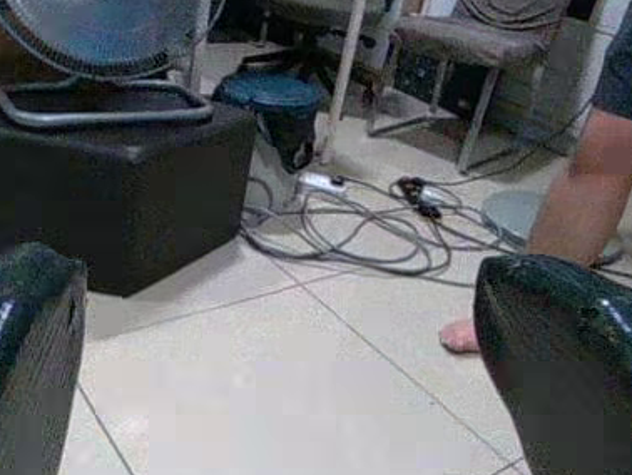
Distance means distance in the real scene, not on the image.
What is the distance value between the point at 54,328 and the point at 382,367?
3.757 ft

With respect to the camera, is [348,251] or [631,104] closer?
[631,104]

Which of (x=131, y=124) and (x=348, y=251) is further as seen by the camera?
(x=348, y=251)

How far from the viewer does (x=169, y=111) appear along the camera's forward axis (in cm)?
122.7

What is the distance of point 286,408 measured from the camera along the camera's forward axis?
1.067 metres

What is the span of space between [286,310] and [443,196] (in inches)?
28.39

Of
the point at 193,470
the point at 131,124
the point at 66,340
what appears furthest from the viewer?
the point at 131,124

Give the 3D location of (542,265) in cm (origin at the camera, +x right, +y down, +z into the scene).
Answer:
(2.9, 0.4, 9.3)

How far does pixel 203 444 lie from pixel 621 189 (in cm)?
76.7

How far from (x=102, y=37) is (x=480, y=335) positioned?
1.148m

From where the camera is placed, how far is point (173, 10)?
1.167 metres

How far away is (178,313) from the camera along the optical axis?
3.953ft

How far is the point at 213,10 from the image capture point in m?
1.222

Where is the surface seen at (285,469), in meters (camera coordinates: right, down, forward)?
(-0.046, 0.328, 0.968)

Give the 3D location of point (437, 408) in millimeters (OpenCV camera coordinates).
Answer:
(191, 277, 1135)

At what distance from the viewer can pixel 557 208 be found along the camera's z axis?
120.0cm

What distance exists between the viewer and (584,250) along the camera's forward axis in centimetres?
120.0

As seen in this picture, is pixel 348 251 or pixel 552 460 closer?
pixel 552 460

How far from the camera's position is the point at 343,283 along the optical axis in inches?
55.03

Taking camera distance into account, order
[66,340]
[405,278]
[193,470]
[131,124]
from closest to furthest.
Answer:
[66,340] → [193,470] → [131,124] → [405,278]

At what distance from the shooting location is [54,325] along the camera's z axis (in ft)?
0.262

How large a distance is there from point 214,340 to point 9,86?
0.606 meters
